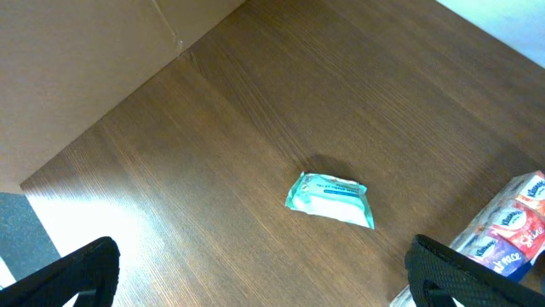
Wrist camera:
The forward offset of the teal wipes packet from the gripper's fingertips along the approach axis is 25.4 centimetres.
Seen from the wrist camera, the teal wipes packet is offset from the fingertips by 7.8 centimetres right.
